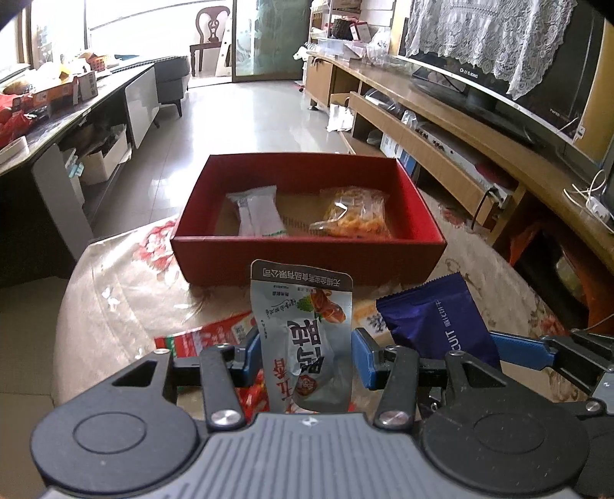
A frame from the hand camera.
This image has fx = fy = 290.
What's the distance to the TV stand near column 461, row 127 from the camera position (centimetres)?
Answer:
Around 45.8 cm
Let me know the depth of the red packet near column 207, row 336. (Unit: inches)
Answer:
Around 9.9 in
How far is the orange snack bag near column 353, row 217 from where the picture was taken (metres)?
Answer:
Around 0.331 m
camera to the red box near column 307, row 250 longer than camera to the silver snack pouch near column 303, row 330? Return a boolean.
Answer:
True
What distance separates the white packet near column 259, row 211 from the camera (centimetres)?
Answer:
Around 34.2 cm
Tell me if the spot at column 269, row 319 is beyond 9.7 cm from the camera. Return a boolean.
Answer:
True
